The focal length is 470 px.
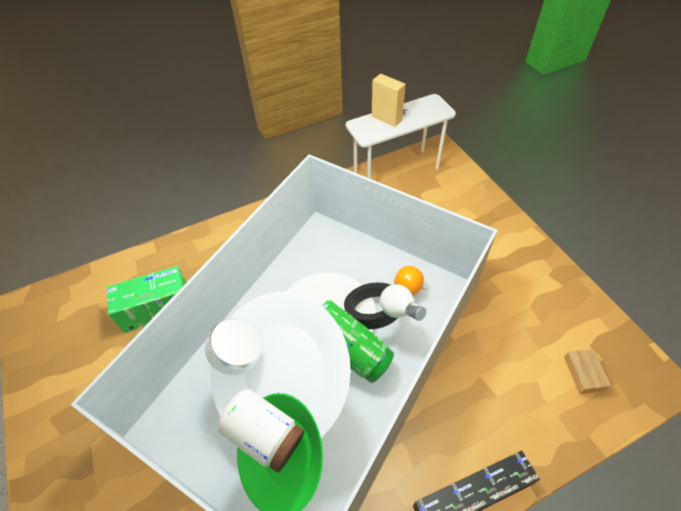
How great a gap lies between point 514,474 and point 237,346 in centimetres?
46.0

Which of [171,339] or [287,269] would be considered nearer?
[171,339]

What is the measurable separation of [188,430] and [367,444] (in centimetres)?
30.4

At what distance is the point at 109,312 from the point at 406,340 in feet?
1.81

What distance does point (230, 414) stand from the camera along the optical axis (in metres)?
0.62

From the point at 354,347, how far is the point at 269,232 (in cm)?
30.2

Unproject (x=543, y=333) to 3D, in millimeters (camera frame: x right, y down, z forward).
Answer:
(385, 148, 883)

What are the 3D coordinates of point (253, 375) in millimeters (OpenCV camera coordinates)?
(-141, 193, 754)

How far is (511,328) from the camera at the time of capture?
0.89 metres

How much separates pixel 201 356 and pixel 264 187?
1.32 m

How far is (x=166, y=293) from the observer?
87.5 centimetres

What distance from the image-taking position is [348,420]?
0.80m

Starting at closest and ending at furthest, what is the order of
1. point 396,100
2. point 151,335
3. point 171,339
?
point 151,335 → point 171,339 → point 396,100

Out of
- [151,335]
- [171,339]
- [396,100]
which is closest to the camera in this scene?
[151,335]

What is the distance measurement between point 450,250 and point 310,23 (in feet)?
4.81

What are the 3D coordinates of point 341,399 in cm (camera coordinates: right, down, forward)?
(0.2, 20.7, 67.3)

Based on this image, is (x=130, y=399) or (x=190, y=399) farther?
(x=190, y=399)

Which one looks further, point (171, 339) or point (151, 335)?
point (171, 339)

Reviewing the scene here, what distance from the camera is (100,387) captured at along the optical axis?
2.257ft

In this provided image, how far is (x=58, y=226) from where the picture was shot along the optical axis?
200.1 centimetres

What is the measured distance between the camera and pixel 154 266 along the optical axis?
1.01 m

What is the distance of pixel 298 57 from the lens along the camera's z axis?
205.4 centimetres

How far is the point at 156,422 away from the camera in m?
0.80
